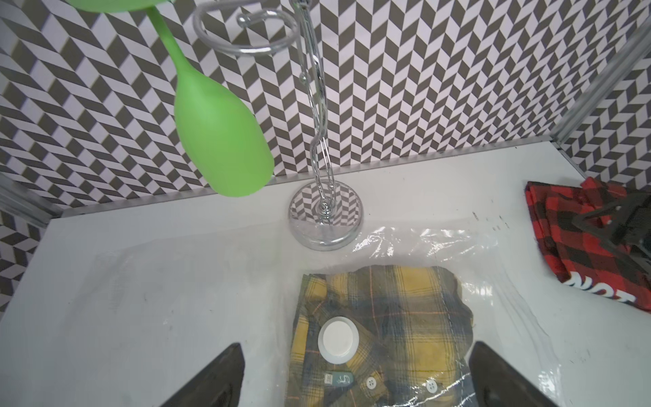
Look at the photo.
Ignoring sideways offset, the yellow plaid shirt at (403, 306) is ahead of the fingertips along the tool axis by 15.8 cm.
The side offset from the fingertips to the yellow plaid shirt works out to 8.9 cm to the right.
